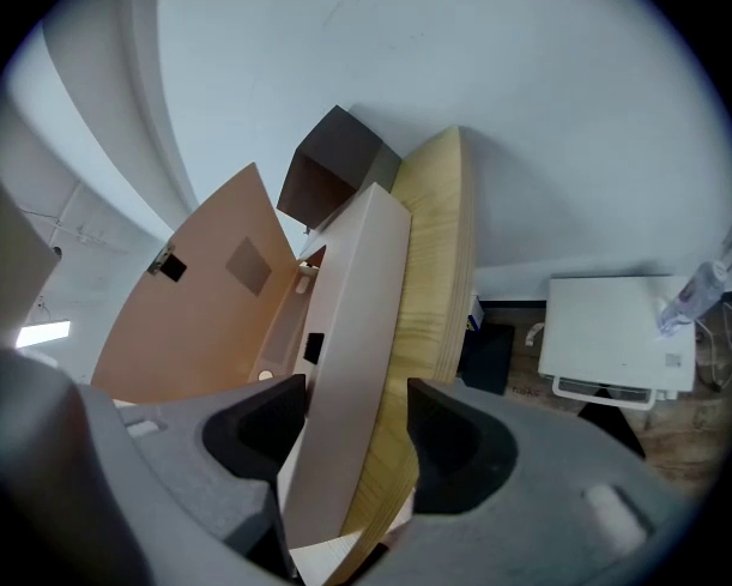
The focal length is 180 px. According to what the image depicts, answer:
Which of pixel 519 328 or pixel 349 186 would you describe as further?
pixel 519 328

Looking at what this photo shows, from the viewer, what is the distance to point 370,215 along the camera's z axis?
127 millimetres

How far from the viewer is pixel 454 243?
0.132 meters

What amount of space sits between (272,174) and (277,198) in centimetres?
10.4

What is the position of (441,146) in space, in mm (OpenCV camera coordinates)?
(105, -200, 199)

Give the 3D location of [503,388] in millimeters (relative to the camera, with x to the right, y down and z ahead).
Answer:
(544, 376, 572)

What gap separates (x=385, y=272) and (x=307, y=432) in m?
0.112

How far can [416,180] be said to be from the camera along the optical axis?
0.703 feet

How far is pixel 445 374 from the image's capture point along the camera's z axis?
112 mm

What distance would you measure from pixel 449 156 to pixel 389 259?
0.160m

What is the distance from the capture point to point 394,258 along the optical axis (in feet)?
0.515

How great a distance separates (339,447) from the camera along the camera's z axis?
0.094m

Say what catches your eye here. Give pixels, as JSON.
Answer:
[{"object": "raised cover", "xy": [205, 312]}]

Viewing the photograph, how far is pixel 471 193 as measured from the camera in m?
0.162

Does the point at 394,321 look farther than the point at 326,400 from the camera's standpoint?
Yes

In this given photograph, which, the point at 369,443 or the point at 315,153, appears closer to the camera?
the point at 369,443

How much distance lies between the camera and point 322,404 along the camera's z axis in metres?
0.094

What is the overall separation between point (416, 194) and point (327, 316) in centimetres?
18.3
